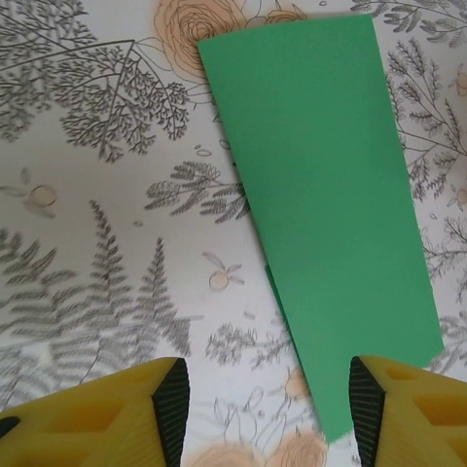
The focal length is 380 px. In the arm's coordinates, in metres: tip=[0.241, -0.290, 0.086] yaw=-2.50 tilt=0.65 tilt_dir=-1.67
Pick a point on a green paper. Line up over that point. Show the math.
Green paper: pixel (299, 88)
Where the gripper would land: (189, 320)
Gap right in the picture ≈ 0.049 m
Gap up in the picture ≈ 0.101 m
Picture right, in the arm's axes = (cos(yaw), sin(yaw)) = (cos(-2.50), sin(-2.50)) = (-0.801, -0.598)
Picture up, in the arm's axes = (-sin(yaw), cos(yaw)) = (0.598, -0.801)
Move = gap right × picture right + gap up × picture up = 0.049 × (-0.801, -0.598) + 0.101 × (0.598, -0.801) = (0.021, -0.110) m
New position = tip + move = (0.241, -0.290) + (0.021, -0.110) = (0.262, -0.400) m
Distance to move = √(0.021² + (-0.110)²) = 0.112 m
Already lined up (within 0.02 m)? 0.112 ≥ 0.02, so no
